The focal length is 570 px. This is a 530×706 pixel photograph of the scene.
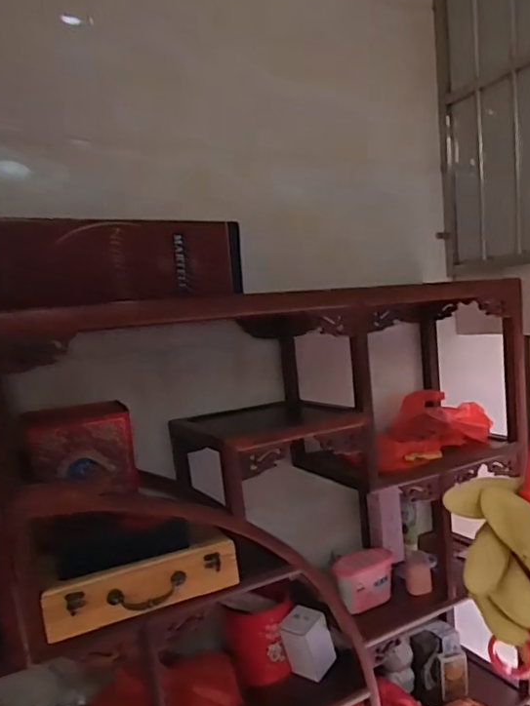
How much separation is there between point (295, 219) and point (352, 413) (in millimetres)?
986

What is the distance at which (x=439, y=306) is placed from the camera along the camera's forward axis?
1507 mm

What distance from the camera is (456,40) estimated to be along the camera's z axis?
150.7 centimetres

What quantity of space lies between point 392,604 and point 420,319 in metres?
0.732

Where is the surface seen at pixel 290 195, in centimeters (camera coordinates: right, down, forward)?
(8.8, -49.4, 186.3)

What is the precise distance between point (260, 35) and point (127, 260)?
3.242 feet

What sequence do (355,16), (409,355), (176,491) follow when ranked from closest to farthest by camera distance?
(176,491) → (409,355) → (355,16)

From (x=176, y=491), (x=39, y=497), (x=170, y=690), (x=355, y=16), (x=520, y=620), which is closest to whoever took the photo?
(x=520, y=620)

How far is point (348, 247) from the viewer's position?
1.884 m

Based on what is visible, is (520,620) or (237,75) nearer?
(520,620)

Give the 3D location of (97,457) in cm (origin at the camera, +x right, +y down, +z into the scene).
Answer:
(-29.4, 19.0, 102.7)

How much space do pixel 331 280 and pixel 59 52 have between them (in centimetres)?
96.2

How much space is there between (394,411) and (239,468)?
2.233ft

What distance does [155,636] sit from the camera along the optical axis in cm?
89.1

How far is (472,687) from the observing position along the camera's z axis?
129.4cm

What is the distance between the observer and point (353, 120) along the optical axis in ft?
5.912

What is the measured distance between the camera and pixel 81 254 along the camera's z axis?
101.6 centimetres

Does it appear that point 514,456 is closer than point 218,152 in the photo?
Yes

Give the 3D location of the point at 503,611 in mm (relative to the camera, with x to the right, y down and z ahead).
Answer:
(142, 155, 315)

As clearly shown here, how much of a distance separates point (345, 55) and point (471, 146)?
0.524m

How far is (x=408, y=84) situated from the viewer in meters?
1.723

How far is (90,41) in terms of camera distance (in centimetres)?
155.6
